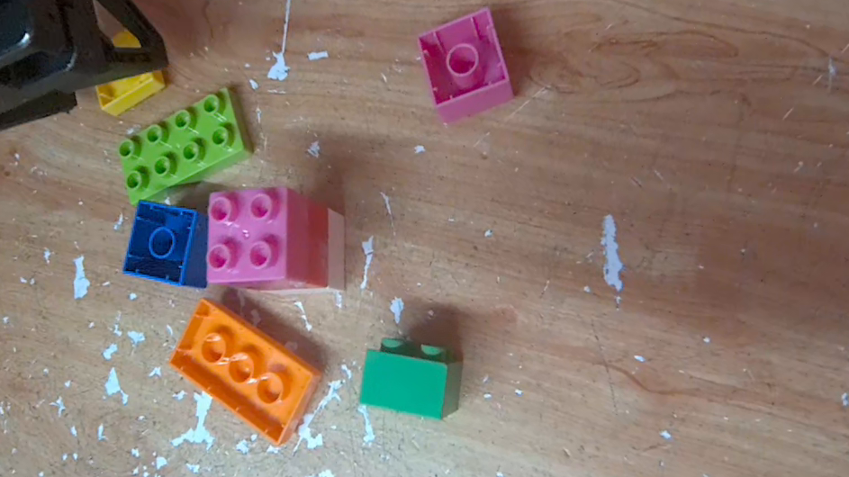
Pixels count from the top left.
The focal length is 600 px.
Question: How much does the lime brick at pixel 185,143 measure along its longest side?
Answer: I'd put the lime brick at pixel 185,143 at 6.1 cm.

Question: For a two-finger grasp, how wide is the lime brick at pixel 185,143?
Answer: roughly 3.4 cm

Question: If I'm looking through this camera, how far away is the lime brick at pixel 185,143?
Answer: That's 29.0 cm.

